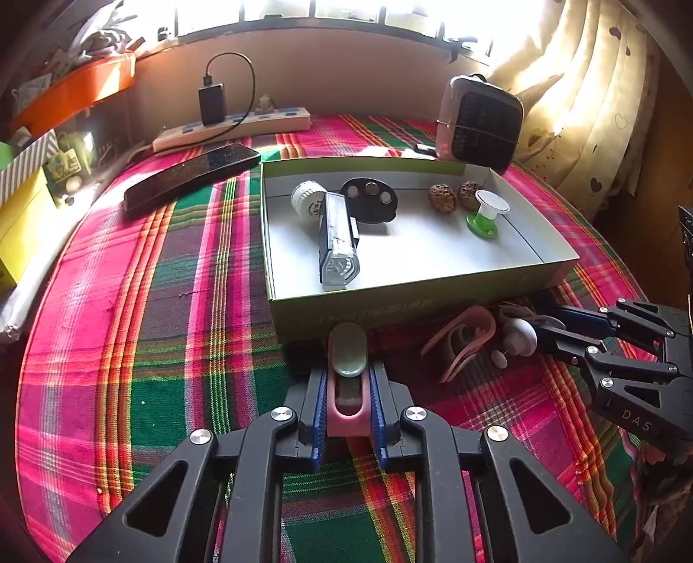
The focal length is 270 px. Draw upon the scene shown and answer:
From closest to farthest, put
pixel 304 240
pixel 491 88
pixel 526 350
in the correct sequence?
pixel 526 350 → pixel 304 240 → pixel 491 88

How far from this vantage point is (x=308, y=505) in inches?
3.39

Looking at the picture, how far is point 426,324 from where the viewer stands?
14.9 cm

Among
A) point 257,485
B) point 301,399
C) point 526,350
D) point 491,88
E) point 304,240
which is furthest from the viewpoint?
point 491,88

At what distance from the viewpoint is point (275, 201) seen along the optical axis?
0.21 m

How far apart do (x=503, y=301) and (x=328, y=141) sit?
29.3cm

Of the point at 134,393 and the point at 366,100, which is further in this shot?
the point at 366,100

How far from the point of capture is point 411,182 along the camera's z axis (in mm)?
238

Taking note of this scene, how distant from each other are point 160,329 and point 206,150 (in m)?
0.30

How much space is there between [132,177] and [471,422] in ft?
1.47

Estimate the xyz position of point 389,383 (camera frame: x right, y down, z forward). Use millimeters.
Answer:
(16, 34, 96)

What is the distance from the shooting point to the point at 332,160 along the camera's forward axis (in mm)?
204

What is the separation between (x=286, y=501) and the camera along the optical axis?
0.09m

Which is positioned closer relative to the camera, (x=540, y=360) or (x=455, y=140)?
(x=540, y=360)

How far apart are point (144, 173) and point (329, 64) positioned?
0.40 metres

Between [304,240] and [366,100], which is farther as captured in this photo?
[366,100]

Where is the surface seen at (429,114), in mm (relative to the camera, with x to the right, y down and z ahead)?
(191, -411, 491)

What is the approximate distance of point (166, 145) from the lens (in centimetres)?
29.1

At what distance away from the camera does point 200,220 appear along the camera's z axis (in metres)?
0.19

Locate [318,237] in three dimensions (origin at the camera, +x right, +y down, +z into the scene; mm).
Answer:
(-20, -40, 186)

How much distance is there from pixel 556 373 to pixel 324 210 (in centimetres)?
19.3

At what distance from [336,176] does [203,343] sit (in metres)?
0.17

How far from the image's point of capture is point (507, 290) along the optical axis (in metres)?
0.15
